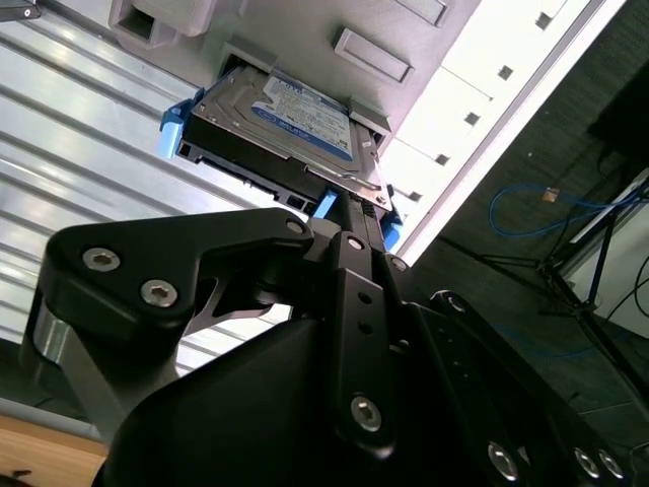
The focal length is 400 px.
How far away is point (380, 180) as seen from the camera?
0.21m

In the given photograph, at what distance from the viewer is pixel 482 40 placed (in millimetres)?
289

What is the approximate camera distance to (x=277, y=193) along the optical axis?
0.19m

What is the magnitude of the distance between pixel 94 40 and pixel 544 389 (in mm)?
349

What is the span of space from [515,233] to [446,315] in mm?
1332

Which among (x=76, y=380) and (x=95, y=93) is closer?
(x=76, y=380)

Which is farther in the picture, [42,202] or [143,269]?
[42,202]

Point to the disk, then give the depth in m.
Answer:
(283, 128), 0.202 m

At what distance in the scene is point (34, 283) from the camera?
0.41 m

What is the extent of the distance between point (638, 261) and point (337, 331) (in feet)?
4.90

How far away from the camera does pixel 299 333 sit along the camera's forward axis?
0.09m

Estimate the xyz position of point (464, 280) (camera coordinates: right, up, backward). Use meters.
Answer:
(0.491, -0.137, -1.392)

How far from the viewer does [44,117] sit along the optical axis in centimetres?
32.3

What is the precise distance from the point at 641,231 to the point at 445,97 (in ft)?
3.91

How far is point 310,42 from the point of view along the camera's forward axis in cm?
28.4

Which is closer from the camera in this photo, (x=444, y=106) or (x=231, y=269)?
(x=231, y=269)

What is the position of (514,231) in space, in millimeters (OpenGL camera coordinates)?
(622, 30, -1301)

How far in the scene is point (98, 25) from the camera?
0.29 m
